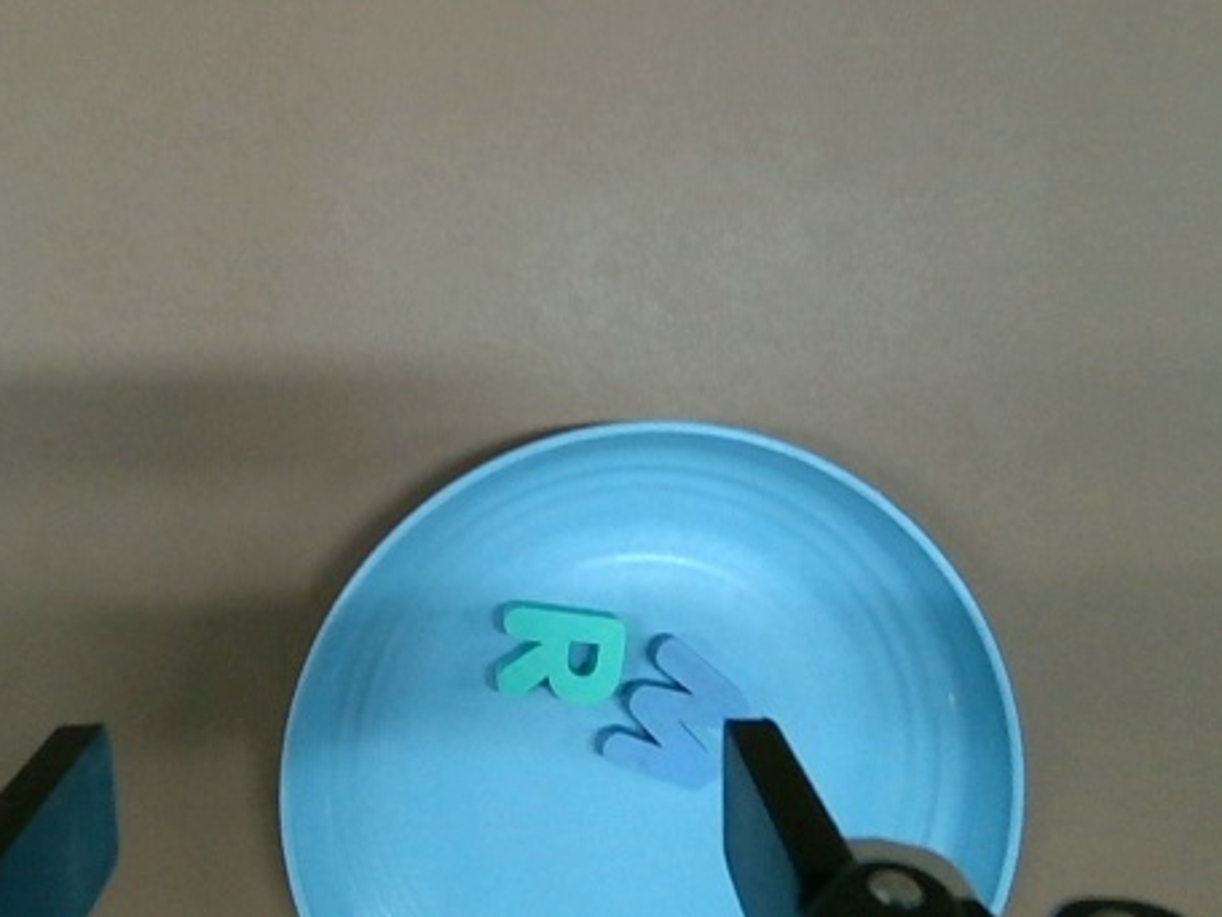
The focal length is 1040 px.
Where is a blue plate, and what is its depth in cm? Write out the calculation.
Position in the image: (430, 891)
Edges: (290, 710), (1014, 710)
Apparent size = 1014 - 290 = 724 px
Physical size ≈ 19.2 cm
Depth = focal length × physical size / apparent size = 1040 × 19.2 / 724 = 27.6 cm
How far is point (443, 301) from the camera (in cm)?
29.5
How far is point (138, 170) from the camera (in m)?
0.292
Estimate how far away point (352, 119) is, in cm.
29.5
